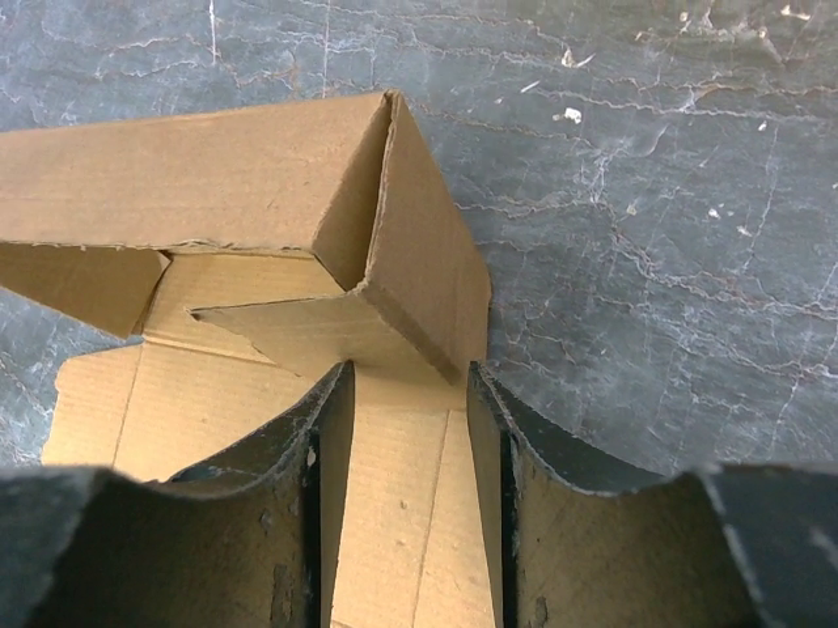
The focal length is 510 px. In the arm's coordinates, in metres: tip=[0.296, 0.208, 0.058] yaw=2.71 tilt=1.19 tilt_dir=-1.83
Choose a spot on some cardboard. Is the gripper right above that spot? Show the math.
Cardboard: pixel (275, 242)
Where the gripper would land: (408, 377)
Gap right in the picture: about -0.004 m
Gap up in the picture: about 0.020 m
Picture right, in the arm's axes = (cos(yaw), sin(yaw)) = (cos(2.71), sin(2.71)) = (-0.908, 0.418)
Picture up, in the arm's axes = (-sin(yaw), cos(yaw)) = (-0.418, -0.908)
Move = gap right * picture right + gap up * picture up = -0.004 * (-0.908, 0.418) + 0.020 * (-0.418, -0.908) = (-0.005, -0.020) m
Target = tip + move = (0.296, 0.208) + (-0.005, -0.020) = (0.291, 0.188) m
Length of the move = sqrt((-0.005)^2 + (-0.020)^2) = 0.021 m
Lined up (within 0.02 m)? 0.021 >= 0.02, so no
